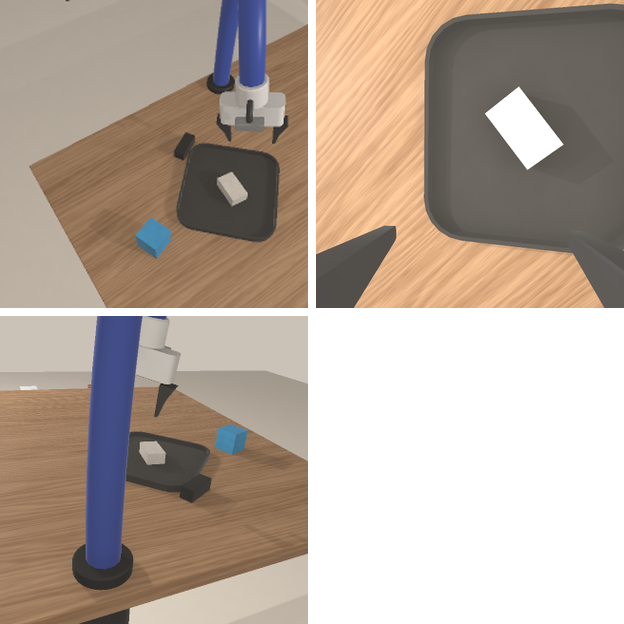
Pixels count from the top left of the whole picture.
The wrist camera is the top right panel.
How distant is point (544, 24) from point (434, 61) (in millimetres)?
135

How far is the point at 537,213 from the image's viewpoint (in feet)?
0.80

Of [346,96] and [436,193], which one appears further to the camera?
[346,96]

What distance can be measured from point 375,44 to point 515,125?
0.714ft

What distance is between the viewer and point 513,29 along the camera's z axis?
23.5cm

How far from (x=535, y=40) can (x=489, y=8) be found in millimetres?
69

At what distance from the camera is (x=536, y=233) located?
24.6cm

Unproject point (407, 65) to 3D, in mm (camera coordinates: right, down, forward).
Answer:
(-81, -116, 269)

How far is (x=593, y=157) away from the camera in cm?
22.7

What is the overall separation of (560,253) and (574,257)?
0.02m

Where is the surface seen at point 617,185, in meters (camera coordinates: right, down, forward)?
(0.167, 0.035, 0.223)

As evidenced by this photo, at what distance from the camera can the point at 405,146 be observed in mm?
278

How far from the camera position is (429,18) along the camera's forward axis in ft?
0.85

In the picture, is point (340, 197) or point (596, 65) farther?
point (340, 197)

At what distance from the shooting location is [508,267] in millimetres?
260

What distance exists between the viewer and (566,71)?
0.743ft
